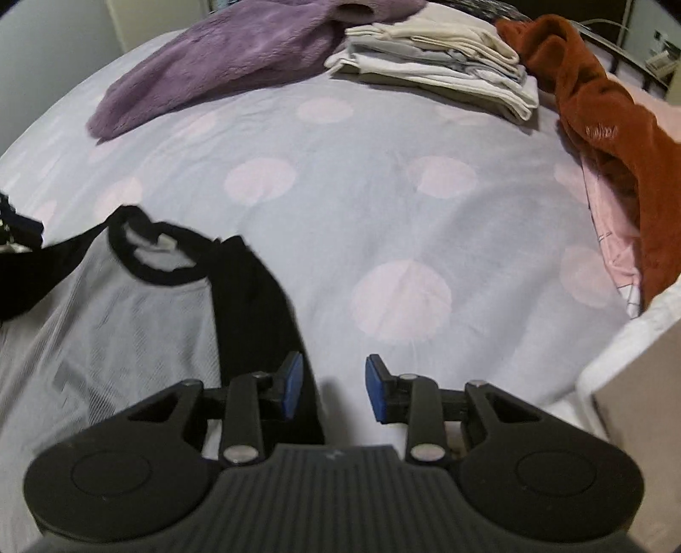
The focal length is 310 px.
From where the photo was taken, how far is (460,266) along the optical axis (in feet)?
0.775

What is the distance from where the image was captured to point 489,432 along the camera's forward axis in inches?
2.36

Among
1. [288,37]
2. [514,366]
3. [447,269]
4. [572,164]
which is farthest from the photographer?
[288,37]

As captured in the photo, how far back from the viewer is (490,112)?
0.359 m

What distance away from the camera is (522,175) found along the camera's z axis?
290 mm

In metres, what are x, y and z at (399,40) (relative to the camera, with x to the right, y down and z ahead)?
(0.085, -0.336, 0.332)

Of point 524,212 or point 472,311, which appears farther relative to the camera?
point 524,212

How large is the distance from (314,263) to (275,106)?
271 millimetres

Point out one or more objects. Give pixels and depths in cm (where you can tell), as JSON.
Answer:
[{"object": "rust-brown garment", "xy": [605, 119]}, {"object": "purple fleece garment", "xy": [238, 55], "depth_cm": 36.8}, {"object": "grey raglan shirt", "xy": [128, 323], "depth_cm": 21.5}]

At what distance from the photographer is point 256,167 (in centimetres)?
30.5

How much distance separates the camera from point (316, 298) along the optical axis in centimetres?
22.7

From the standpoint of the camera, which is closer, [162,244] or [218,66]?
[162,244]

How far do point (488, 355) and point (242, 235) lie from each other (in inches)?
8.38

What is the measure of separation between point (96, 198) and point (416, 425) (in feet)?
1.393

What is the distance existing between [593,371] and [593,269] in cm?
16.3

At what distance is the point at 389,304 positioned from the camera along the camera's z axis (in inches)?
8.77

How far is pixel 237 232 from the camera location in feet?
0.857

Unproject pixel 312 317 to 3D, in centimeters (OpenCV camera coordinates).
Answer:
(-1.7, 2.1, 22.0)
